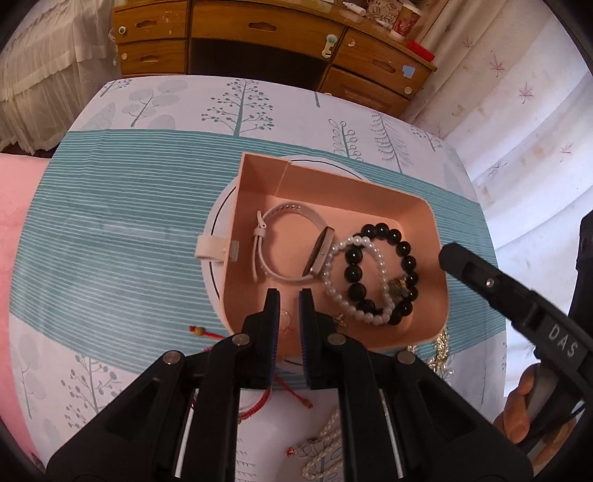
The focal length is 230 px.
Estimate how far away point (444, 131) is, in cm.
52.9
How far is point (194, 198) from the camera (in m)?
0.181
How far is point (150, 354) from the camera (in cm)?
12.4
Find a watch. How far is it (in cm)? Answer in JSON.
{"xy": [324, 241], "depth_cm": 16.7}
